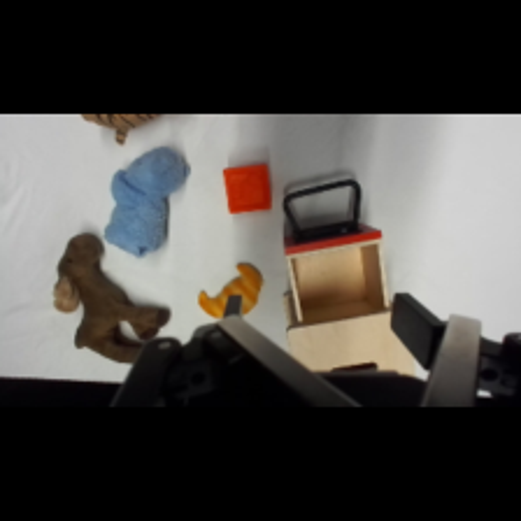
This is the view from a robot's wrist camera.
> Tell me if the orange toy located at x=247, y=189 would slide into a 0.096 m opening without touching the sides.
yes
